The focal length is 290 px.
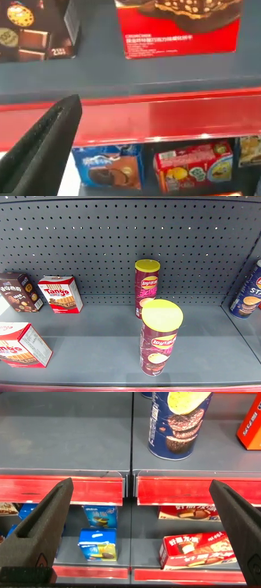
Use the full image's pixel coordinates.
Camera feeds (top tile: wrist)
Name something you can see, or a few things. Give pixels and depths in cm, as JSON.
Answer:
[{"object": "wafer box", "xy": [180, 4], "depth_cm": 23.2}]

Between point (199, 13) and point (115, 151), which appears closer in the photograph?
point (199, 13)

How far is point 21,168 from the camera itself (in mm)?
91

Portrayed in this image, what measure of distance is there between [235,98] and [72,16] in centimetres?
15.3

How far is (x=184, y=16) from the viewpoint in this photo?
23.8 cm

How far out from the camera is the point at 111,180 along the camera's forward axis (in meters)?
0.586

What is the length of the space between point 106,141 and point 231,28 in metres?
0.138

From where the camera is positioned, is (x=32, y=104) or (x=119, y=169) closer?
(x=32, y=104)

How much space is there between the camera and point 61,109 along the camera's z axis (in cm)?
11.7

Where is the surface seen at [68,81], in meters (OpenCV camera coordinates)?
(-0.049, -0.013, 0.248)

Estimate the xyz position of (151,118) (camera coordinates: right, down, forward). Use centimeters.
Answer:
(1.7, 1.6, 22.8)

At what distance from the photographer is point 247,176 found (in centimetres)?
55.1

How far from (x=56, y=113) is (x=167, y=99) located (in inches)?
4.76

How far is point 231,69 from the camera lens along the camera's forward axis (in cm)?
23.7

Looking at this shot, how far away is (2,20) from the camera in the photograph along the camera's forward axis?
24.4 centimetres

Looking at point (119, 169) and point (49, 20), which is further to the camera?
point (119, 169)

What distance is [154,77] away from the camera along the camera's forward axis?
24.1 cm

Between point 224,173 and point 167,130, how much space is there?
1.194 ft
